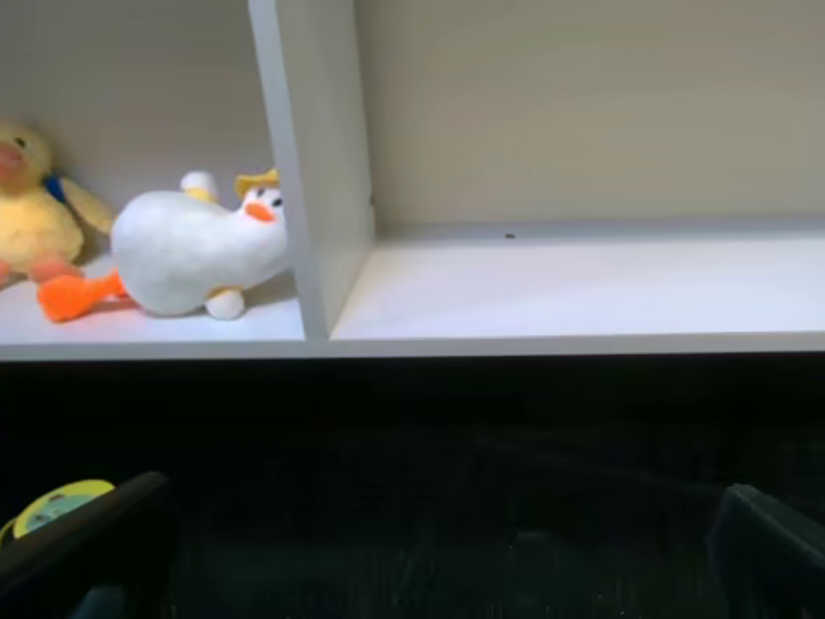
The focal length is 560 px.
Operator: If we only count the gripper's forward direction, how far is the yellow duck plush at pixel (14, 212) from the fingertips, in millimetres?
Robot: 304mm.
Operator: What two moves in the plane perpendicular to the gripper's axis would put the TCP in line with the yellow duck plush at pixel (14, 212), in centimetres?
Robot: Left: 31.2cm, down: 5.0cm.
